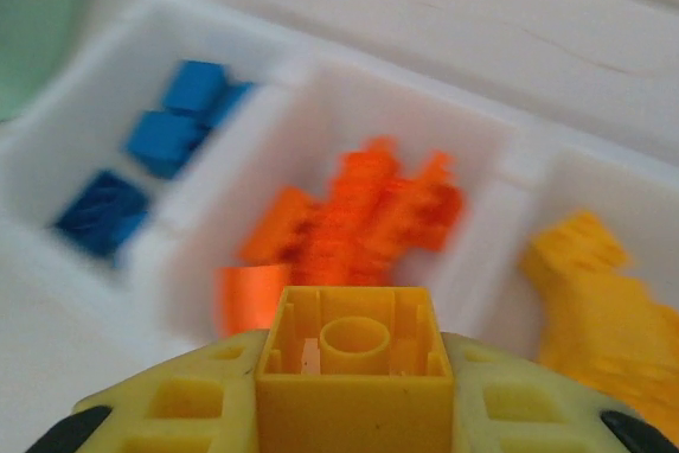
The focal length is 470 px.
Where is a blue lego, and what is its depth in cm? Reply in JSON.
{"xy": [199, 83], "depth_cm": 29.5}
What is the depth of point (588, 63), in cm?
31.0
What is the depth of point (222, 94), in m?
0.297
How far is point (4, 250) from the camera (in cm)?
30.2
